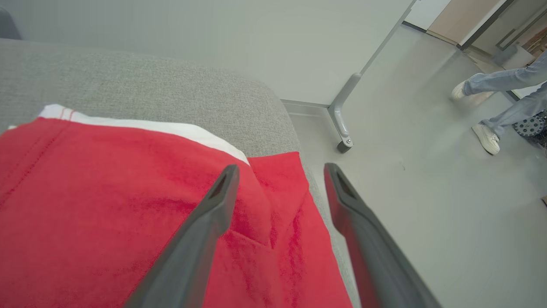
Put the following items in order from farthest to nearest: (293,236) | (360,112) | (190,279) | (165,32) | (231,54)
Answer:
(360,112) → (231,54) → (165,32) → (293,236) → (190,279)

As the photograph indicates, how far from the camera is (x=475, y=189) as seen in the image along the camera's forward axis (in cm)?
131.7

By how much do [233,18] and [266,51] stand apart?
13.1 cm

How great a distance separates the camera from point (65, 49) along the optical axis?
0.24m

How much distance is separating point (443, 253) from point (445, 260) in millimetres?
32

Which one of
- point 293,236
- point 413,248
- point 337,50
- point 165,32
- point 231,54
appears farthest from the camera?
point 413,248

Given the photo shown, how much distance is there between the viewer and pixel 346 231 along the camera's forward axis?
0.255ft

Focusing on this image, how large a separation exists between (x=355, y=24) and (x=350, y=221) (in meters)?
0.71

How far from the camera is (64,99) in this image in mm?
195

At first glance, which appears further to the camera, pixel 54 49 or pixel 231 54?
pixel 231 54

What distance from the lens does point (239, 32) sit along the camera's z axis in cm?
57.0

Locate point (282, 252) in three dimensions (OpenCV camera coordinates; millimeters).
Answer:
(7, 79, 171)

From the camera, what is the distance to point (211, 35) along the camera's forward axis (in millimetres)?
561

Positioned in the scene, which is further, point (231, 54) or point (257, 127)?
point (231, 54)

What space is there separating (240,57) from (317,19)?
24.0 cm

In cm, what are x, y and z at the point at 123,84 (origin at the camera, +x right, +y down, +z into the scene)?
(-16.6, -7.7, 23.3)

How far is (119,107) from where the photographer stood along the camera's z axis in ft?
0.69

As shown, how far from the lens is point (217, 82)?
30.6 centimetres

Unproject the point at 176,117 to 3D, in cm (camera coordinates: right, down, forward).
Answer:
(-10.6, -3.9, 23.2)

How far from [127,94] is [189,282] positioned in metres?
0.23

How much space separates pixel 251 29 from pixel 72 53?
437 millimetres

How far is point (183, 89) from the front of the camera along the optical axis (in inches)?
10.42

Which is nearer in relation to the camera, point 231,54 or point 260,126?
point 260,126
